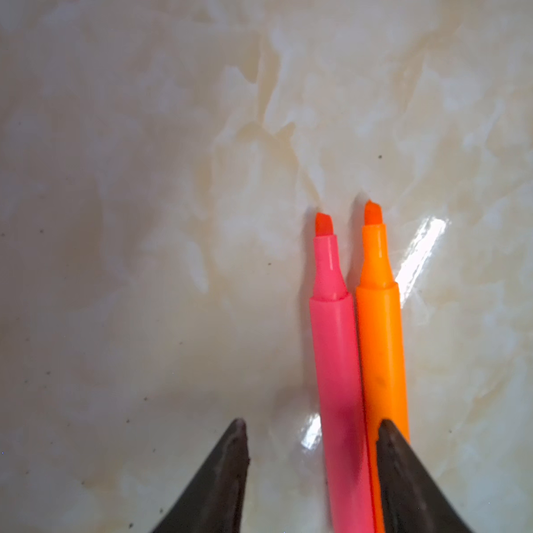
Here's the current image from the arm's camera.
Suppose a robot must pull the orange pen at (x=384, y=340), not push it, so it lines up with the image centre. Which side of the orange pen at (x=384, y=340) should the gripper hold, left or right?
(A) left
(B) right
A
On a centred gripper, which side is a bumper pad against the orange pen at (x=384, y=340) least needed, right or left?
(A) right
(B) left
B
